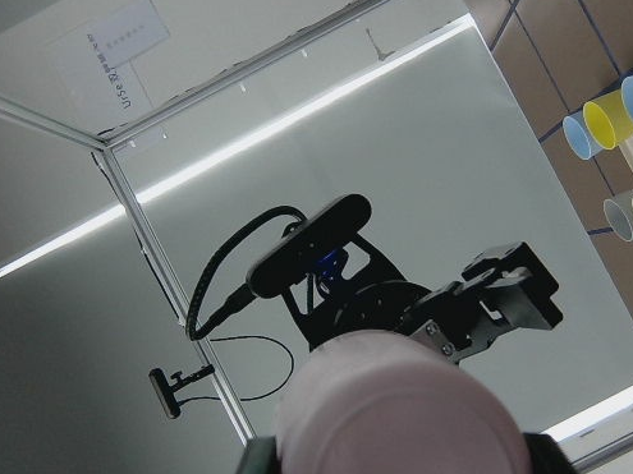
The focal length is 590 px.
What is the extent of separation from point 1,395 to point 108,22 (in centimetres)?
175.1

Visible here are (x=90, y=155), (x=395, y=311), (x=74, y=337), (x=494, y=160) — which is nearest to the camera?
(x=395, y=311)

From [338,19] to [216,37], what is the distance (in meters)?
1.487

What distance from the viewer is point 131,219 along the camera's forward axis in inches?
57.54

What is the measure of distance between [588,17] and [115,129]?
1090 millimetres

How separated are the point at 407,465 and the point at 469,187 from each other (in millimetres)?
2454

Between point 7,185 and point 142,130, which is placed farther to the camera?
point 7,185

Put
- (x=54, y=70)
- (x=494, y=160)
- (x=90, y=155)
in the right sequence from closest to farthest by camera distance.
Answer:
(x=90, y=155)
(x=494, y=160)
(x=54, y=70)

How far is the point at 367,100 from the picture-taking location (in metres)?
2.561

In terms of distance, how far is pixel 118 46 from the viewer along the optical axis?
9.250 feet

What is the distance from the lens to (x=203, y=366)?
145.0cm

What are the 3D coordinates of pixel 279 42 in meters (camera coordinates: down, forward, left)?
(-0.462, 1.433, 0.087)

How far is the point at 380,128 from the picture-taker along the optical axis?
2549 mm

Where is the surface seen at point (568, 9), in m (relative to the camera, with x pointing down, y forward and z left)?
(-0.363, 0.930, -0.401)

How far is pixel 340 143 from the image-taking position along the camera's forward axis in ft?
8.432

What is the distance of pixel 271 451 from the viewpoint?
0.146 meters

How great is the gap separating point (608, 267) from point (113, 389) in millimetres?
2120

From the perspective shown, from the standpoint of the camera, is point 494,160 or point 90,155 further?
point 494,160

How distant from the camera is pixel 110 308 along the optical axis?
2.653 meters

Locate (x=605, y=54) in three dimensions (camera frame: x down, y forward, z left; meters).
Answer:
(-0.280, 0.888, -0.441)

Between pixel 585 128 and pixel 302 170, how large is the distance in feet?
5.743

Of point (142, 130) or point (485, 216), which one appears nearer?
point (142, 130)

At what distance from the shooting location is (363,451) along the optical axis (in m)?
0.138
